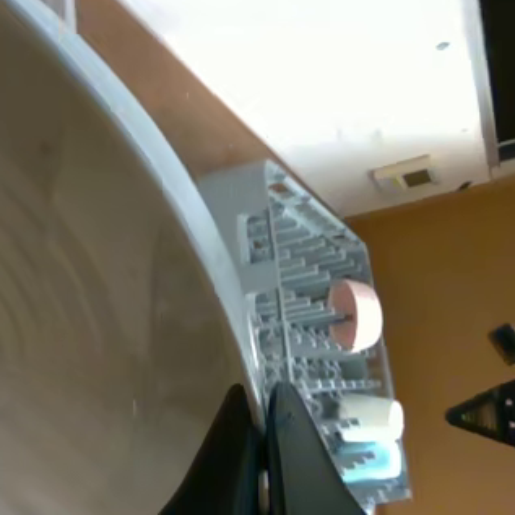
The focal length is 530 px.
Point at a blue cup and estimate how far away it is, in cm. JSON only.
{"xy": [377, 455], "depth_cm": 81.5}
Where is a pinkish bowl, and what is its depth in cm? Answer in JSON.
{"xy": [356, 312], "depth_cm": 78.5}
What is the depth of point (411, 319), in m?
1.179
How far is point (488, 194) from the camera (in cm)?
117.5
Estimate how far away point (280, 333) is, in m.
0.575
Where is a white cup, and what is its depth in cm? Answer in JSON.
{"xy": [374, 415], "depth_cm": 79.5}
